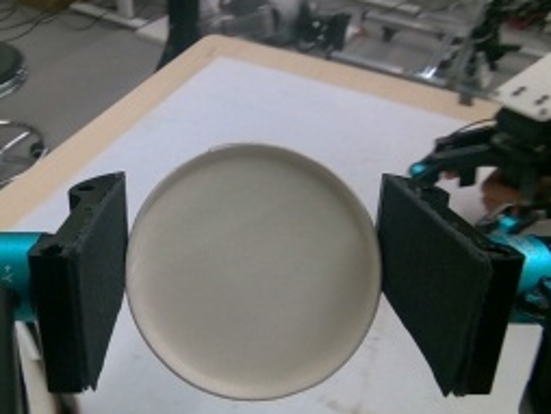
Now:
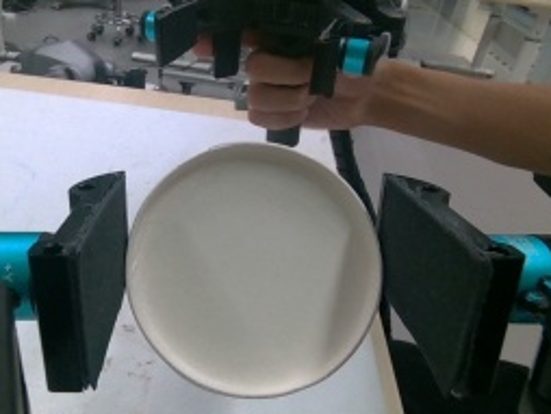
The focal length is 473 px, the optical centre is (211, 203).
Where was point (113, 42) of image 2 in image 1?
out of view
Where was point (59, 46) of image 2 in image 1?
out of view
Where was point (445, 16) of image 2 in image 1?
out of view
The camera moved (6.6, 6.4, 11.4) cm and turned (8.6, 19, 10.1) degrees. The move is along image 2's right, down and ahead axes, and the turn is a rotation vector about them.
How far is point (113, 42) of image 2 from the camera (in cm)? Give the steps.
In image 1: out of view, so can't triangulate
Depth by eye ~ 317.3 cm
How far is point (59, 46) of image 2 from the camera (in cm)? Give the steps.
In image 1: out of view, so can't triangulate
Depth by eye ~ 207.2 cm
